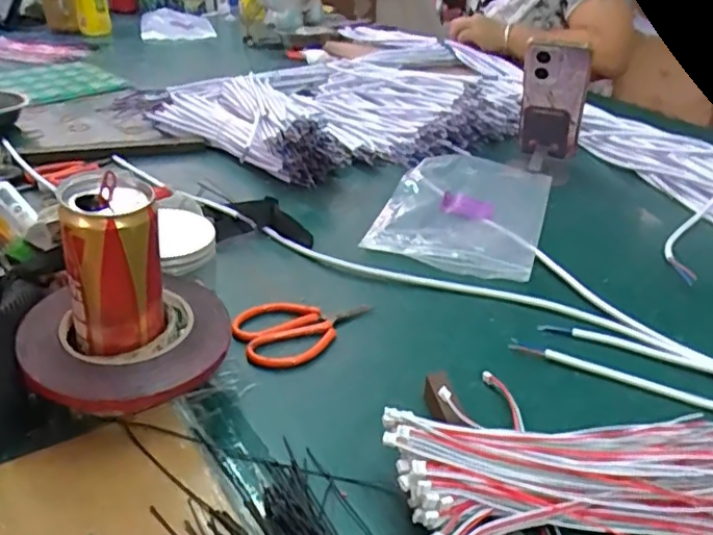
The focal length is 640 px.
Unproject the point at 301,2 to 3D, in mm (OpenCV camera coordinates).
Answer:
(-143, -688, 1659)

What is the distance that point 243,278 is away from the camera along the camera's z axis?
1.933ft

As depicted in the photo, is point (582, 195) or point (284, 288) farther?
point (582, 195)

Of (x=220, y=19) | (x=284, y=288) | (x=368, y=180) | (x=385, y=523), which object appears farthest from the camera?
(x=220, y=19)

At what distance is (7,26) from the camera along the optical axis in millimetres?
1437

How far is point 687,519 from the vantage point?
0.36 m

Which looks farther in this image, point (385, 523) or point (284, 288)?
point (284, 288)

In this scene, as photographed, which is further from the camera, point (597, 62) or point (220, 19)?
point (220, 19)

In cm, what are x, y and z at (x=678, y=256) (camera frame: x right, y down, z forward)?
(32.8, -1.1, 65.2)

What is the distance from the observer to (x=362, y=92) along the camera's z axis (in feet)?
3.44

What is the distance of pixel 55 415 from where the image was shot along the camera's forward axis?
0.41 metres

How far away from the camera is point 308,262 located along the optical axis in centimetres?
63.1

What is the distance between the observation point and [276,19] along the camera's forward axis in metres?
1.58

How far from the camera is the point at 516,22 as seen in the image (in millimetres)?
1321

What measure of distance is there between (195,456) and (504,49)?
3.809 ft

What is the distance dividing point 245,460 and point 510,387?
206 mm

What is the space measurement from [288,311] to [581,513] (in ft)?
0.91

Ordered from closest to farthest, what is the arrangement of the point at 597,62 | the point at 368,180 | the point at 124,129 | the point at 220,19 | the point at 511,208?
the point at 511,208 < the point at 368,180 < the point at 124,129 < the point at 597,62 < the point at 220,19

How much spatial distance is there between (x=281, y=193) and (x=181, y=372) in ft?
1.39

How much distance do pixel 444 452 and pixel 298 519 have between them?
0.295 feet

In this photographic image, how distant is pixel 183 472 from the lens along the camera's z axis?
0.40m

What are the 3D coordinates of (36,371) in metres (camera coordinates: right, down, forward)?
(-0.196, 0.063, 0.390)

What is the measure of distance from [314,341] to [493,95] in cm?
64.2
